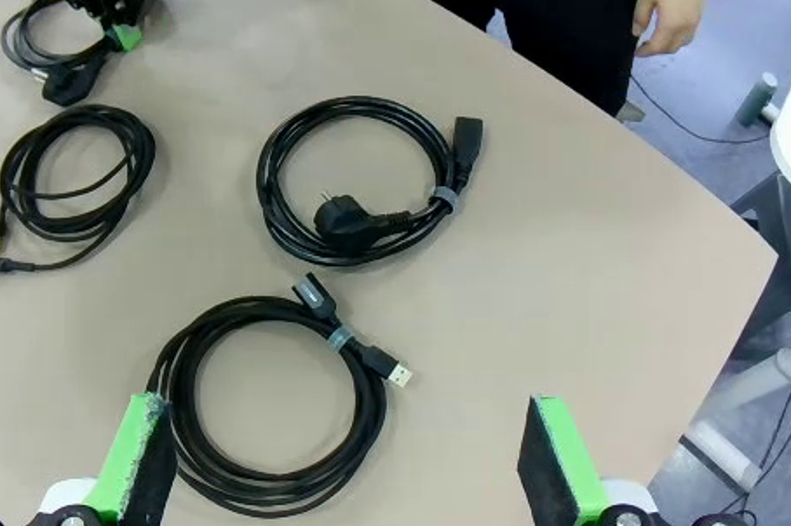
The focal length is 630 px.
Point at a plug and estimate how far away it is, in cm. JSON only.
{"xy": [347, 227], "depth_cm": 44.4}
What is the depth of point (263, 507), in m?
0.39
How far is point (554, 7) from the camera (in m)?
0.67
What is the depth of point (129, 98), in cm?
54.8
